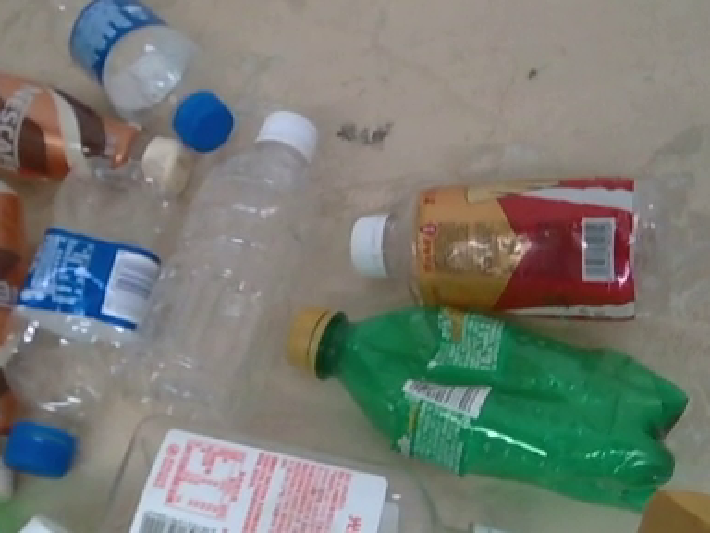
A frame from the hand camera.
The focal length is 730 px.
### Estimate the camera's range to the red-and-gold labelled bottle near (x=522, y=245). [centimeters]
30.4 cm

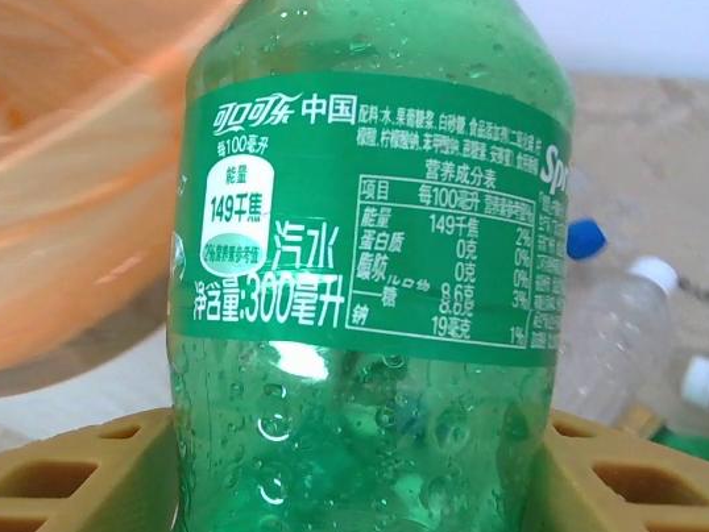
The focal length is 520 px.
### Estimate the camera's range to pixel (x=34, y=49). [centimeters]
32.2 cm

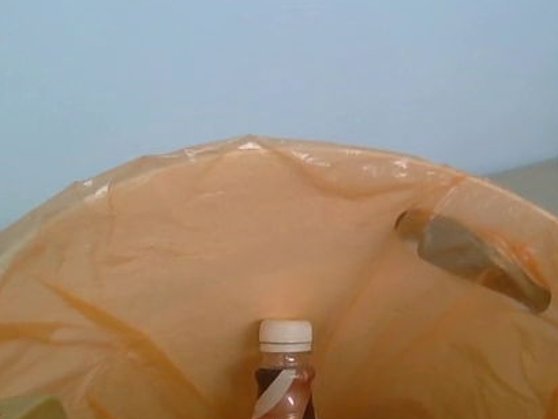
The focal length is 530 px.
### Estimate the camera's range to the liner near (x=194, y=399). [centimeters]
34.5 cm

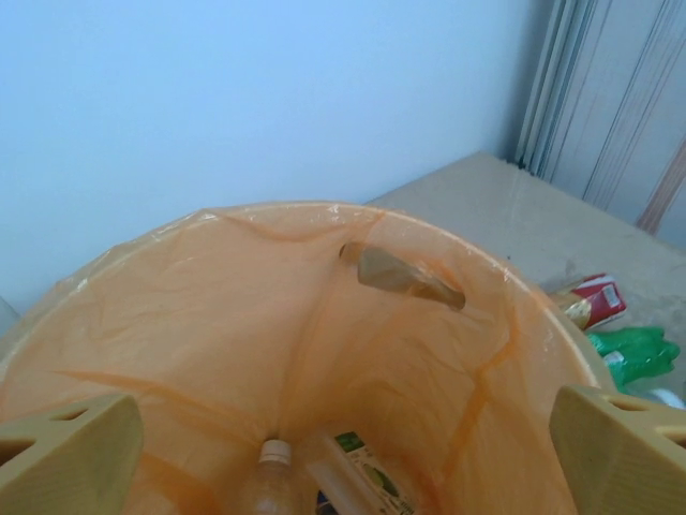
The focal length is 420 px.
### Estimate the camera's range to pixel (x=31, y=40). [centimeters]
40.2 cm

